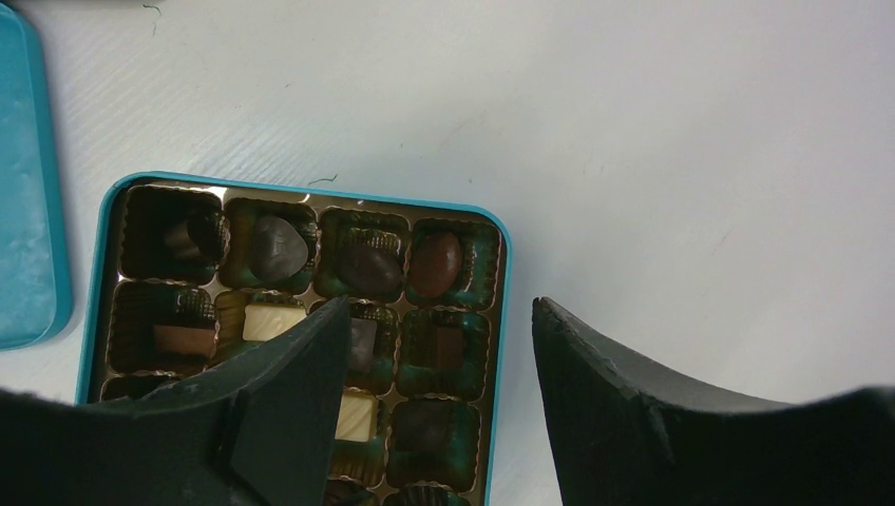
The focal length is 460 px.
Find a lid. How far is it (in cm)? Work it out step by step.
Pixel: (35, 294)
Edge pixels: (35, 34), (35, 342)
Span in the image = 342 − 34 = 308 px
Actual span ≈ 16.7 cm
Distance from the camera = focal length × actual span / span in the image = 460 × 16.7 / 308 = 24.9 cm
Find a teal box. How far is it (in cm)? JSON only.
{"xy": [175, 279], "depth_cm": 20.8}
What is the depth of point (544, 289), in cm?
26.7
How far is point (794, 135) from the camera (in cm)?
28.2
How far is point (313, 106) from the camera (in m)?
0.259
